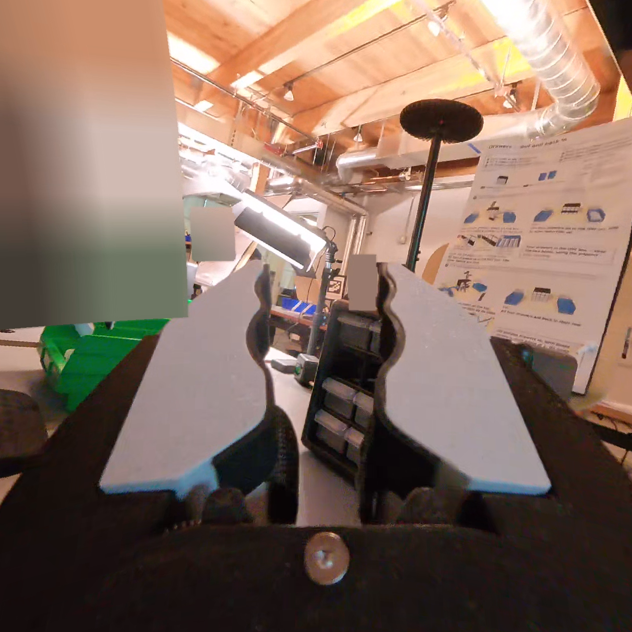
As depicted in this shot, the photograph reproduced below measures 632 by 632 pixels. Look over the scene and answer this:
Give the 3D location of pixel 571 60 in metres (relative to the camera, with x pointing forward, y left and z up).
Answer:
(2.286, -1.606, 1.611)

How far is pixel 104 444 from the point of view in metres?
0.070

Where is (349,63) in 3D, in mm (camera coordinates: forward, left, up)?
(4033, -366, 2761)

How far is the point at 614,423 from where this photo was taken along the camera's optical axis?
175.0 centimetres

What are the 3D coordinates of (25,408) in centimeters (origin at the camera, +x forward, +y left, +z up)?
(44.4, 32.0, -10.0)

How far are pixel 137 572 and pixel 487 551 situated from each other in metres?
0.045

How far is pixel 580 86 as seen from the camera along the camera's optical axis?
2.468 m

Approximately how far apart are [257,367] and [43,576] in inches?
1.77

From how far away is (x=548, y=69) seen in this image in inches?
91.36

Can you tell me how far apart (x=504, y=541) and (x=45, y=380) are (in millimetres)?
679

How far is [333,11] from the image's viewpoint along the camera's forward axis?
2.944 m

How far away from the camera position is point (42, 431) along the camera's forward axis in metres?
0.414

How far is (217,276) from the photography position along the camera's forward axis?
54.53 inches

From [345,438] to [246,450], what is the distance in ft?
1.464

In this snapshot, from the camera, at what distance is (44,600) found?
0.172ft

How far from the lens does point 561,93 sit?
2538 mm

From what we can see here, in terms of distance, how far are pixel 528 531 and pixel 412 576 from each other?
2.1cm
